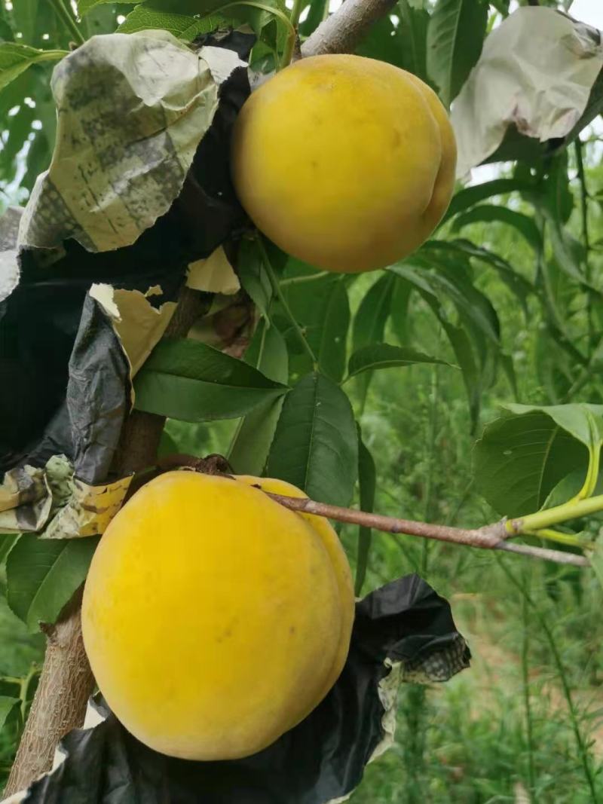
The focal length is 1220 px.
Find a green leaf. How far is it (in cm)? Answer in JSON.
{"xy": [366, 506], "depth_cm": 47.3}
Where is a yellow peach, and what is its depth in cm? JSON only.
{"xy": [215, 613], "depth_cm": 34.1}
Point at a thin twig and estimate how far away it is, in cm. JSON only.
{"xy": [429, 530], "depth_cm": 32.4}
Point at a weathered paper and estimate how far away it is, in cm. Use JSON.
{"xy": [123, 136], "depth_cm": 35.9}
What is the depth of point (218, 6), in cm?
40.3
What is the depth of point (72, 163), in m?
0.358
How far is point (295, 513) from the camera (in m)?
0.371
